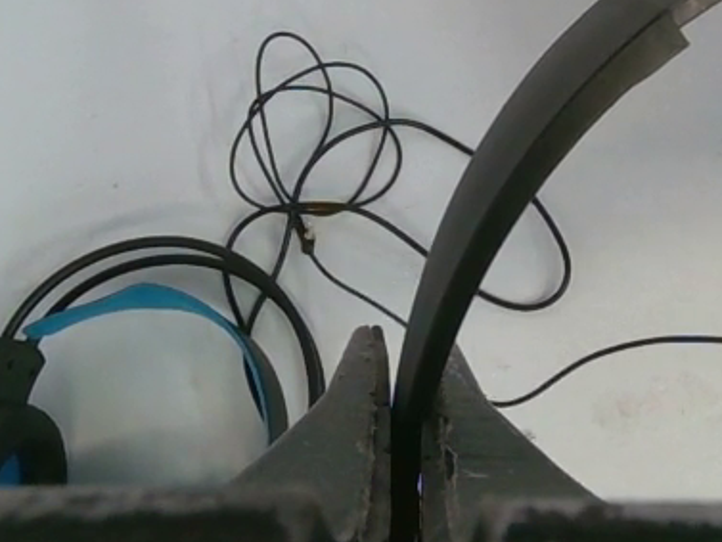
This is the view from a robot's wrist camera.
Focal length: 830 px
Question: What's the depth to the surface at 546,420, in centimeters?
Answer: ~43.6 centimeters

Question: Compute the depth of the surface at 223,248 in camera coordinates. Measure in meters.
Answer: ~0.465 meters

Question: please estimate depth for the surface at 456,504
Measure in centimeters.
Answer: ~7.4 centimeters

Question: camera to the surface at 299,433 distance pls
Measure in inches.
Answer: ~3.8 inches

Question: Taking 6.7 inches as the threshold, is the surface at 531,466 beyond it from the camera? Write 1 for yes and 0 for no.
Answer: 0

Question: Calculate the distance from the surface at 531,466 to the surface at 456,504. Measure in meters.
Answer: ~0.014 meters

